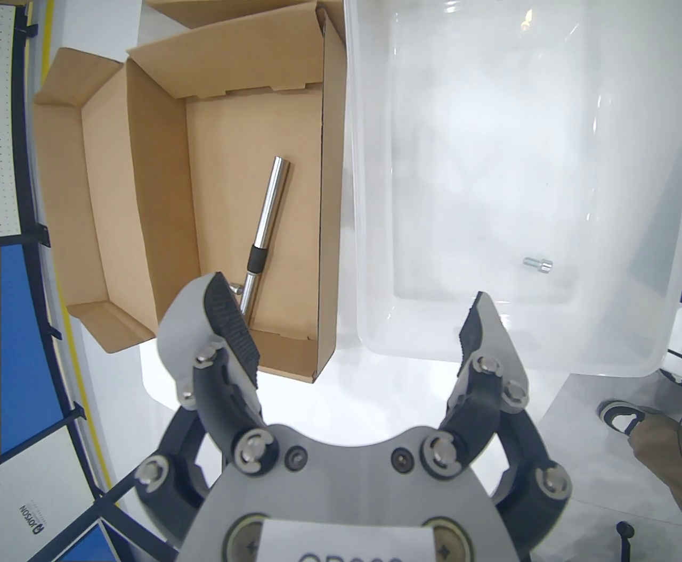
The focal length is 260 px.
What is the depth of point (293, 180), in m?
0.28
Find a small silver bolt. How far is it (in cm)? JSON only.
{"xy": [537, 265], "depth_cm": 22.2}
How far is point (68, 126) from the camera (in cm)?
31.0
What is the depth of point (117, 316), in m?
0.35
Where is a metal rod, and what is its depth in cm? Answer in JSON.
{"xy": [267, 229], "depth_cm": 29.4}
